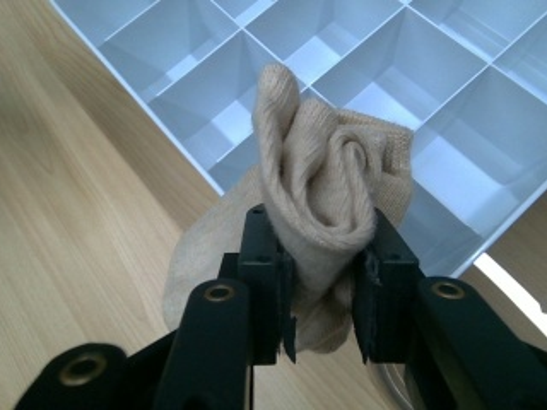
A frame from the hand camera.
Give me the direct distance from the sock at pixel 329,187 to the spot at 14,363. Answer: About 27.5 cm.
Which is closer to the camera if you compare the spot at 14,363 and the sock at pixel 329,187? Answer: The sock at pixel 329,187.
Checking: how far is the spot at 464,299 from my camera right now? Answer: About 6.3 cm.
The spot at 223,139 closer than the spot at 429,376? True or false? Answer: False.
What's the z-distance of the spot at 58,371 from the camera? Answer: About 5.3 cm.
